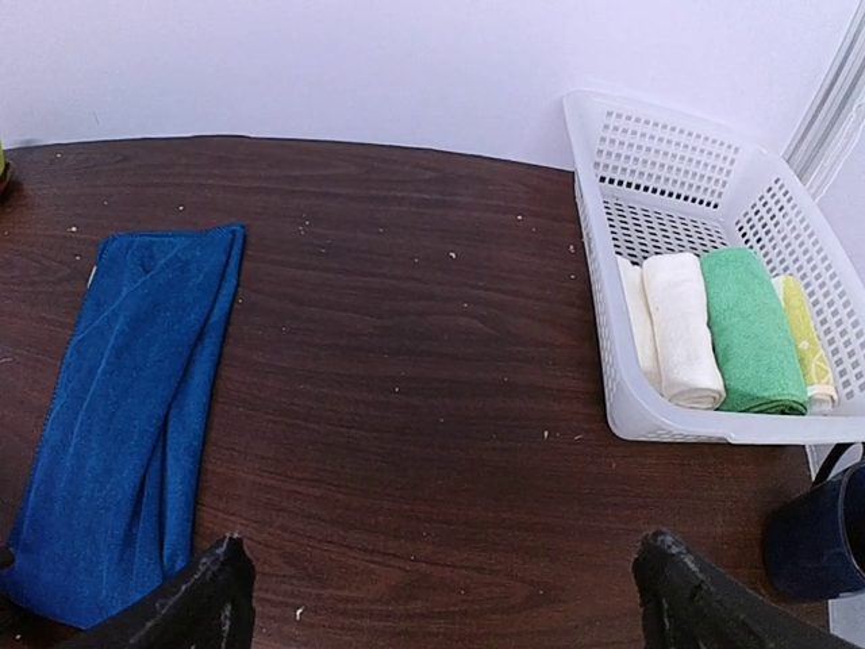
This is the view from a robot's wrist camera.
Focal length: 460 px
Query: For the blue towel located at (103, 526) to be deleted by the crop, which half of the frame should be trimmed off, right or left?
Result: Left.
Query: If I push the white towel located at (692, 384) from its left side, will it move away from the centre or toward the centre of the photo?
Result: Away from the centre.
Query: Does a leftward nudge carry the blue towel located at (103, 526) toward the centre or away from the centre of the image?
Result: Away from the centre.
